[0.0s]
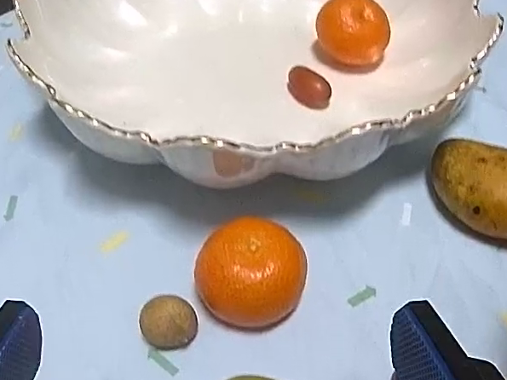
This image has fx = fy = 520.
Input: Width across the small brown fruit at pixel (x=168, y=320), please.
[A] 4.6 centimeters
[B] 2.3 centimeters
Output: [B] 2.3 centimeters
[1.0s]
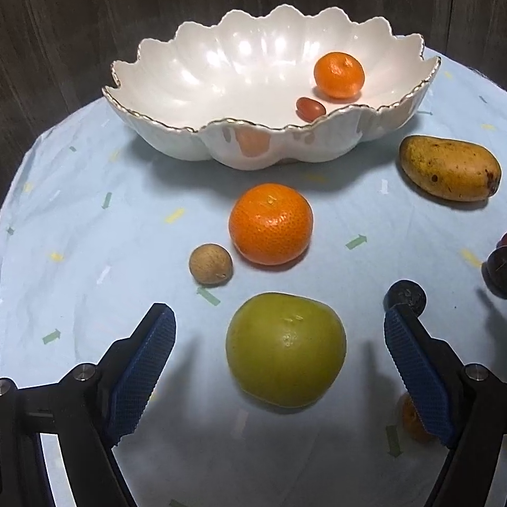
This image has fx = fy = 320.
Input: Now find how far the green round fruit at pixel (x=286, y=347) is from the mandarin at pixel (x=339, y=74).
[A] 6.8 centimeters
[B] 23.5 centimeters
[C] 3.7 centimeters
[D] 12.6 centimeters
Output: [B] 23.5 centimeters
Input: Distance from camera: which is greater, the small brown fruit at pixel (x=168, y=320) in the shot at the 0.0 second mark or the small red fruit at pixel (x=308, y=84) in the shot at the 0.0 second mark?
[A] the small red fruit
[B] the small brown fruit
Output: [A] the small red fruit
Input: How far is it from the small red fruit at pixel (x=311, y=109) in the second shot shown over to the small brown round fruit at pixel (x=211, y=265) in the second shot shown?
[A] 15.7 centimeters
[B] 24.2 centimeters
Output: [A] 15.7 centimeters
